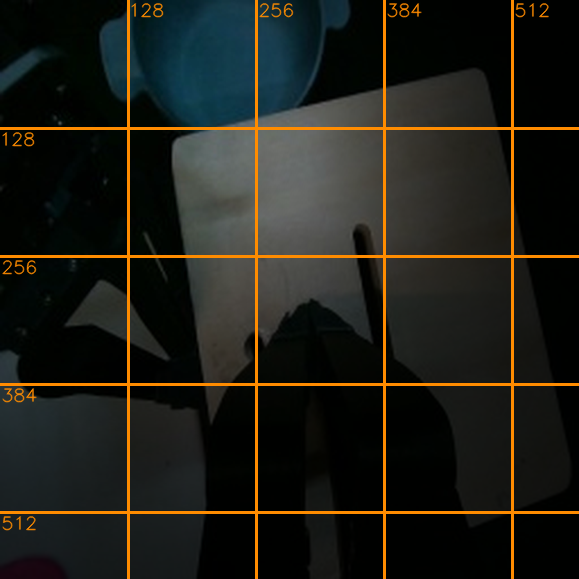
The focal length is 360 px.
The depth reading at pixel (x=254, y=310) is 13.7 centimeters.
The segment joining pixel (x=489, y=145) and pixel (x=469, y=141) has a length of 0.9 centimeters.
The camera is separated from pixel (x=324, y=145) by 14.3 centimeters.
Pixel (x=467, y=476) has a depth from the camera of 14.2 centimeters.
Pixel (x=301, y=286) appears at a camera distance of 13.9 centimeters.
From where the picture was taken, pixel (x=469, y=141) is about 14.9 centimeters away.
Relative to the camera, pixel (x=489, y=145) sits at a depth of 15.0 centimeters.
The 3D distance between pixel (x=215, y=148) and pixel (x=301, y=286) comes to 5.3 centimeters.
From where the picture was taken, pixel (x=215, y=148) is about 13.8 centimeters away.
